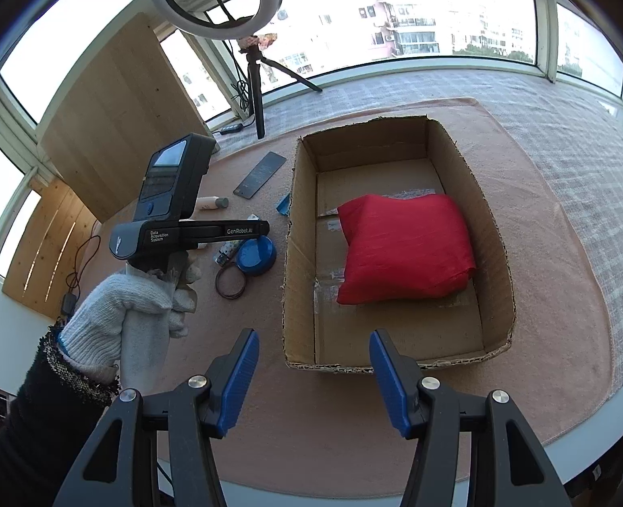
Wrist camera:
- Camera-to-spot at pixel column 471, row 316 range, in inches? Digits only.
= 6.9
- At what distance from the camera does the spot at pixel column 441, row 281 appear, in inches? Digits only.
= 6.7
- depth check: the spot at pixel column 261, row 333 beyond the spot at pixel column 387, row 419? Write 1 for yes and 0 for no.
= 1
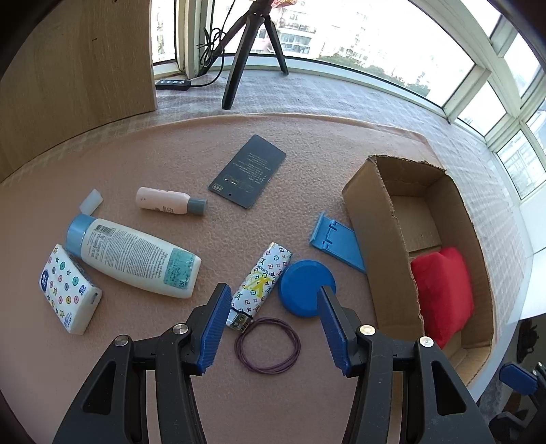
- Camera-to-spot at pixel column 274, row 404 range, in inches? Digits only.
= 5.7
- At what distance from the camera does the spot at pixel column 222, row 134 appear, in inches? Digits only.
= 10.1
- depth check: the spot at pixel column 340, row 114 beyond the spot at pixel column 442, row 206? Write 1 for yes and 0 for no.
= 1
